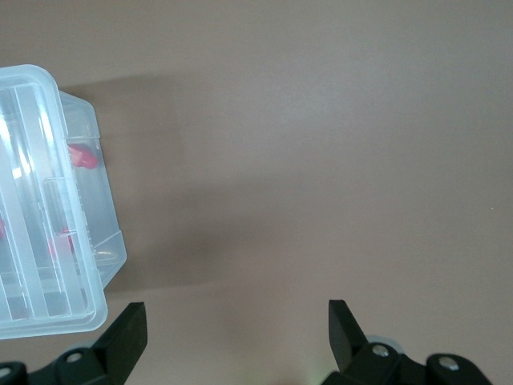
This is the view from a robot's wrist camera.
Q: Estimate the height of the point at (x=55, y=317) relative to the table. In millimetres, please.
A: about 181 mm
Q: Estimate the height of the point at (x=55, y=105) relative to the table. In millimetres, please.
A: about 172 mm
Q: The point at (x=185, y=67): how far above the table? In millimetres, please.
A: about 0 mm
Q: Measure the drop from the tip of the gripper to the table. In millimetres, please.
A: about 449 mm
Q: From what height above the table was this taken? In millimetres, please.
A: about 599 mm
